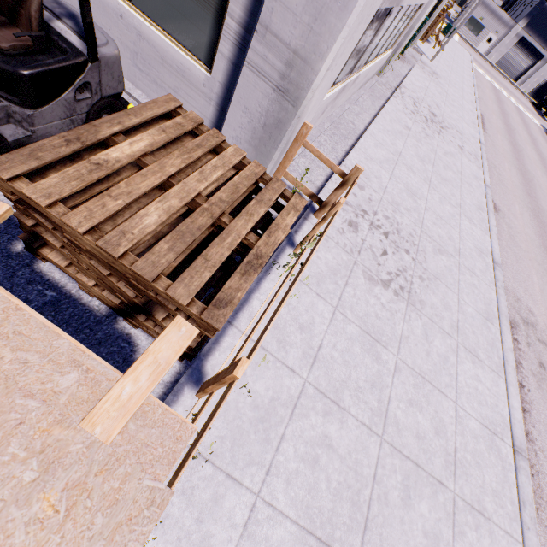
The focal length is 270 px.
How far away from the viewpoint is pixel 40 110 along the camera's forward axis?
296 cm

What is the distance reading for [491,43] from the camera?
4669 centimetres

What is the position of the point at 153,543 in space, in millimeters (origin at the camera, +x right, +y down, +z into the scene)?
(-950, 2134, 2164)

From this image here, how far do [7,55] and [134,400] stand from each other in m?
3.68

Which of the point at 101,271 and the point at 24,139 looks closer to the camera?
the point at 101,271

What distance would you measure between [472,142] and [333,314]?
14.4 metres

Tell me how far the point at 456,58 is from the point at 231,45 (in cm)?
3506

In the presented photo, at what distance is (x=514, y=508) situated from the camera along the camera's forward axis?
3.90m

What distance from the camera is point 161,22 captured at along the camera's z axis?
3949 millimetres

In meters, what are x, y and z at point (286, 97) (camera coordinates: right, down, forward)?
(0.17, -2.27, 3.53)

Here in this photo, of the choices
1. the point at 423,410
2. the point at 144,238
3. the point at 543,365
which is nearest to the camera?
the point at 144,238

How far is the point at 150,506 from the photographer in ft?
3.40

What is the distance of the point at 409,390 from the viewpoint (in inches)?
161

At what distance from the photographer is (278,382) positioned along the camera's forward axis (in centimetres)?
324

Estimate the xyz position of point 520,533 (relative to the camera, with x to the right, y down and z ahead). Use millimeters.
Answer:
(3386, 3561, 3742)

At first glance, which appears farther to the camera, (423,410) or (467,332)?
(467,332)

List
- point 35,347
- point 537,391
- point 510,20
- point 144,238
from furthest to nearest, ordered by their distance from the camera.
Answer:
1. point 510,20
2. point 537,391
3. point 144,238
4. point 35,347

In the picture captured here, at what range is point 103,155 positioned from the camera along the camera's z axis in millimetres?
2283

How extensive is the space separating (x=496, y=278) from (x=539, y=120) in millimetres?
48274

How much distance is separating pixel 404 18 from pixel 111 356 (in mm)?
11969

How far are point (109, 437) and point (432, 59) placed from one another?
86.8 feet

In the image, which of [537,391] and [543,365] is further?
[543,365]

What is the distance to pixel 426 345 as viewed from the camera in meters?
4.73
